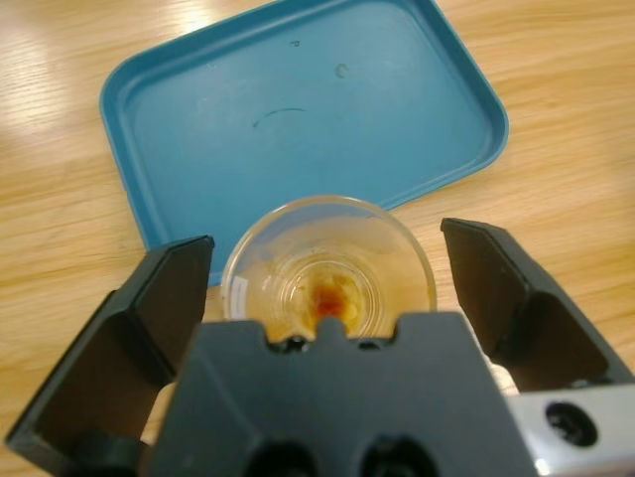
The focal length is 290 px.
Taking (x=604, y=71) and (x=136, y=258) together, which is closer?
(x=136, y=258)

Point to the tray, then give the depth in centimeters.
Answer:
[298, 109], 20.1 centimeters

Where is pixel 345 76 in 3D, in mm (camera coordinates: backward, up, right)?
(-205, 127, 15)

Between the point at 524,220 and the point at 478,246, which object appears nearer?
the point at 478,246

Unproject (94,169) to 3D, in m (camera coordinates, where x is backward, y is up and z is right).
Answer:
(-0.196, 0.059, -0.154)

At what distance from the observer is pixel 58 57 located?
214 mm

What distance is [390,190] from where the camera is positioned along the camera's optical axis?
0.19m

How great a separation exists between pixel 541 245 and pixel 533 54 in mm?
144

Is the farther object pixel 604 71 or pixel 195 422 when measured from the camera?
pixel 604 71

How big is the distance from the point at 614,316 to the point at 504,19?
0.22 meters

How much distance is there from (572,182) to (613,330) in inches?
3.77

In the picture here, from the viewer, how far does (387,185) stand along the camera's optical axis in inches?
7.49

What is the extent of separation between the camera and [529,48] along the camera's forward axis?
211 millimetres

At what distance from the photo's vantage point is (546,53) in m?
0.21

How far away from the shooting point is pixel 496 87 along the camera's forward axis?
0.20 meters

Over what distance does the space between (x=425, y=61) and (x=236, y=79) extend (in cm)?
13.3

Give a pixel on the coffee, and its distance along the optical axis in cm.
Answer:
[332, 296], 17.7 cm

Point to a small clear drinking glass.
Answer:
[328, 267]

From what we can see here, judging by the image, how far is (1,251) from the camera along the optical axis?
0.19 meters

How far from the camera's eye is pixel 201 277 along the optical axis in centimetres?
10.8
